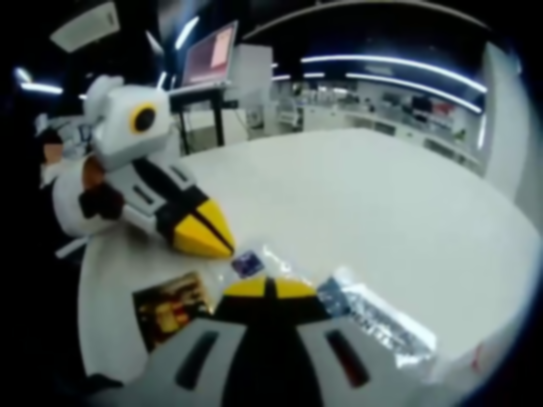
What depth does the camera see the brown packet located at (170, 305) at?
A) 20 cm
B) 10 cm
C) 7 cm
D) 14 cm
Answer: B) 10 cm
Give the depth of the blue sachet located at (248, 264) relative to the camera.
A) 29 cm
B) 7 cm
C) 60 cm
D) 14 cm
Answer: D) 14 cm
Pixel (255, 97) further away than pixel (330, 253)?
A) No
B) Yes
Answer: B) Yes
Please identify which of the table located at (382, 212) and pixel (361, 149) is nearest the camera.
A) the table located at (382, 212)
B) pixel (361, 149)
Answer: A) the table located at (382, 212)
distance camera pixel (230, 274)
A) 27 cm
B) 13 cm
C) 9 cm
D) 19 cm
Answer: B) 13 cm
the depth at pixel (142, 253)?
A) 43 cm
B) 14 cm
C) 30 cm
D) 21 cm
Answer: B) 14 cm
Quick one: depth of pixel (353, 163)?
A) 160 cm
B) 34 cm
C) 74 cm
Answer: B) 34 cm
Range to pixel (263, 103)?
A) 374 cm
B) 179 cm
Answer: A) 374 cm
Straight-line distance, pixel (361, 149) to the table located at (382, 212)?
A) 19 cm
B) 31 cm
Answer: B) 31 cm
